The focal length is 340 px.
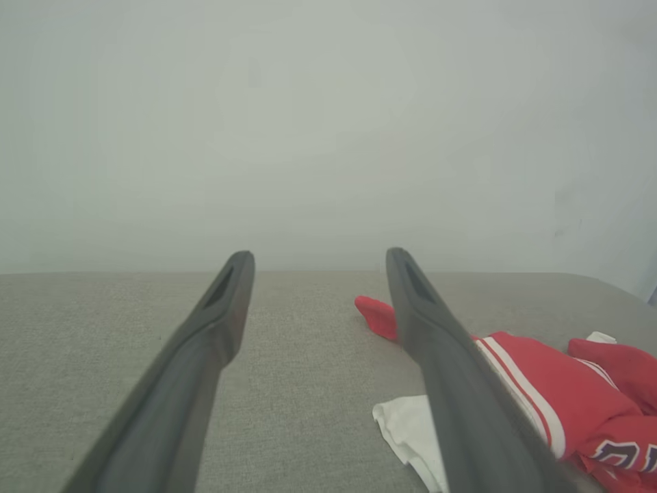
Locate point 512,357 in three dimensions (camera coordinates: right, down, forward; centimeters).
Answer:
(15.5, 9.4, 28.0)

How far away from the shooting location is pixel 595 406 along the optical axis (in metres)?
0.236

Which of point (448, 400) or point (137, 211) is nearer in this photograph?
point (448, 400)

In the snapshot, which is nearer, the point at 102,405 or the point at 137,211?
the point at 102,405

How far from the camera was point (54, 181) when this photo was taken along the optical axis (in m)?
0.548

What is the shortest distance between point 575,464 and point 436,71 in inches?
23.64

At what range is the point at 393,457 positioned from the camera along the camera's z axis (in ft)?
0.801

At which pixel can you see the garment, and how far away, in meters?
(616, 404), 0.240 meters

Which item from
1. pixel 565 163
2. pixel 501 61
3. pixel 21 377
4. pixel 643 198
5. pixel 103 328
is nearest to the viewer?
pixel 21 377

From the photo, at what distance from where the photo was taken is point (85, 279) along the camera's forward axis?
415mm

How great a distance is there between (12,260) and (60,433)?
532 millimetres

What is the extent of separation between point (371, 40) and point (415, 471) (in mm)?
599

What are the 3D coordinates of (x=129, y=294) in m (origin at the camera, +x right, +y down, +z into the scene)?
(-0.230, 0.056, 0.392)

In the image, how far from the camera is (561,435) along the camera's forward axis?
8.81 inches

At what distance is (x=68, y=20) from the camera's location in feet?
1.515

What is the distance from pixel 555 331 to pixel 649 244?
828mm

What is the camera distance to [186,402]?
62 mm

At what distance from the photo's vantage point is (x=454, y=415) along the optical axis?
2.45 inches
